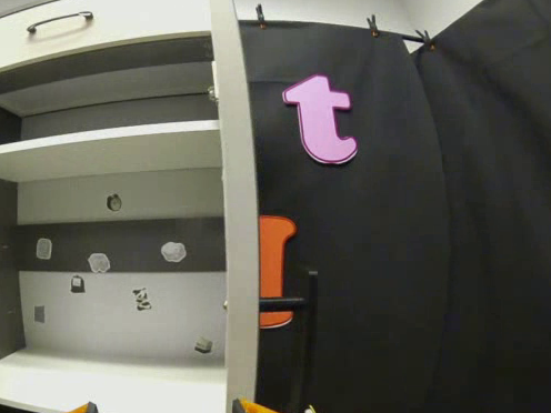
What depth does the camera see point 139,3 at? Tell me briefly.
Maybe 8.6 inches.

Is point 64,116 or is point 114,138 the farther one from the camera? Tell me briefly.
Farther: point 64,116

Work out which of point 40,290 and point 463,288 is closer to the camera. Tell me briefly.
Point 40,290.

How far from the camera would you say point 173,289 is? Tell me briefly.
The depth is 12.2 inches.

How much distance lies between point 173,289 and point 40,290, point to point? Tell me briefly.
It's about 5.7 inches.

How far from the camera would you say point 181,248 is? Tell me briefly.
About 12.3 inches.

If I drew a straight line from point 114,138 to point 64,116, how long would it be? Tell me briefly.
Straight line: 6.4 inches.

